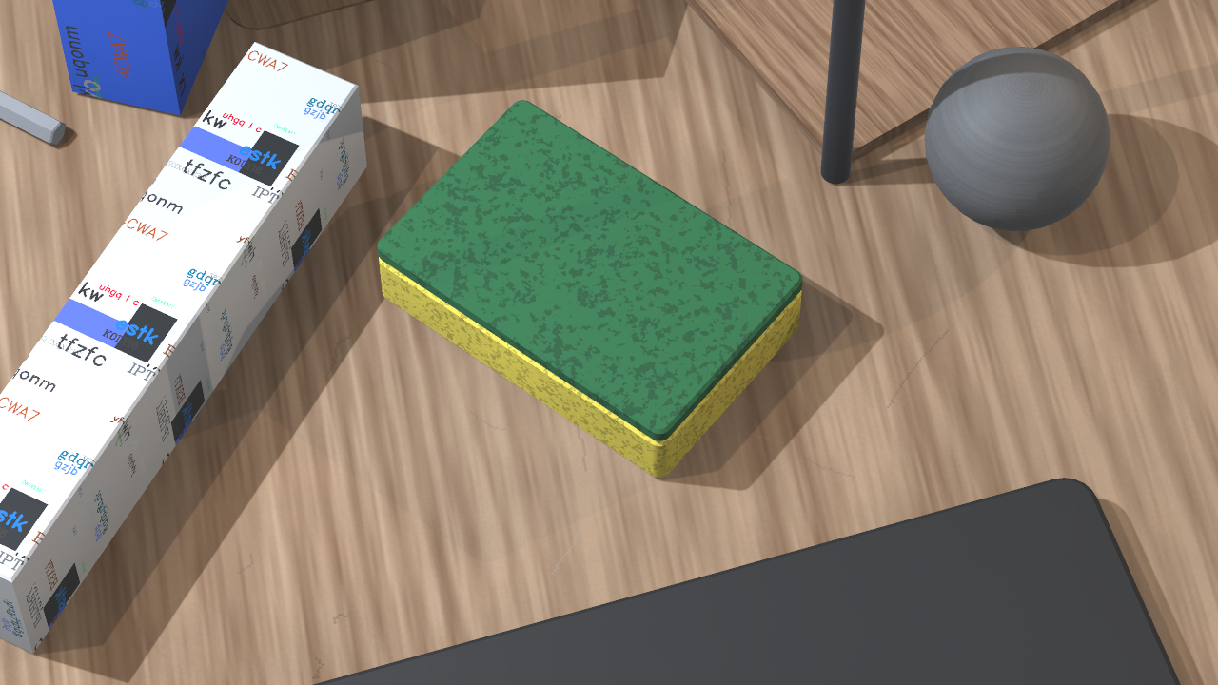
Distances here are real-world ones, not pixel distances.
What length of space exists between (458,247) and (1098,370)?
0.20 m

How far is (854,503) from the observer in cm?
108.1

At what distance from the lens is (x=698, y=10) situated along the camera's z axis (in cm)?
117.7

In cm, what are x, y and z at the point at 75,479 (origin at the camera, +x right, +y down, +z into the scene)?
(-15.2, 3.9, 103.6)

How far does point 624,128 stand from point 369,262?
0.09 metres

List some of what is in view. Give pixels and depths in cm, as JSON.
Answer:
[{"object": "box", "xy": [164, 322], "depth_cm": 106.4}, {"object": "ball", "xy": [1017, 138], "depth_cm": 109.0}]

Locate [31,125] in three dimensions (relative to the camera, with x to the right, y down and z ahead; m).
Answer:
(-0.183, -0.069, 1.150)

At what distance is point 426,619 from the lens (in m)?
1.06

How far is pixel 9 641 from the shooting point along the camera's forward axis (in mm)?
1056

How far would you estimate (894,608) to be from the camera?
104.8cm

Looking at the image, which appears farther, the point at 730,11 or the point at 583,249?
the point at 730,11

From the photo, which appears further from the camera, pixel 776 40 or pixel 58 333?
pixel 776 40

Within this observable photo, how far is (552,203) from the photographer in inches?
43.56

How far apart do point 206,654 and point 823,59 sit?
0.28 meters

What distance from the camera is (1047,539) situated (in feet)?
3.48

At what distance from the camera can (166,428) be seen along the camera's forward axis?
107.9 centimetres

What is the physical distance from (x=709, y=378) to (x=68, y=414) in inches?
7.39
